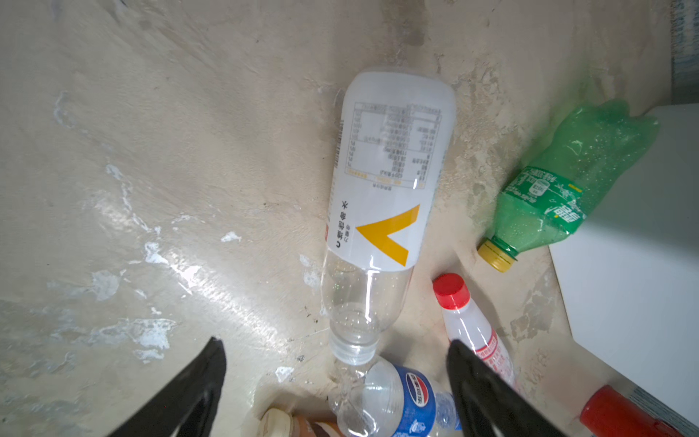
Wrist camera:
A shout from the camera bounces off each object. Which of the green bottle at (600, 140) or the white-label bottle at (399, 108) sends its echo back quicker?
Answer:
The white-label bottle
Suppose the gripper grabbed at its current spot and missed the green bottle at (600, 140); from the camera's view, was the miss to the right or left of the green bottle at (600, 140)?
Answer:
Left
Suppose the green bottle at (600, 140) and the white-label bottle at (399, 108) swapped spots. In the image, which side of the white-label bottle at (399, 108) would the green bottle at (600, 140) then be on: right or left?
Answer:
Left
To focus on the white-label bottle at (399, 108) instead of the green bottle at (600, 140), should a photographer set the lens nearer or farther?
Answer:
Nearer
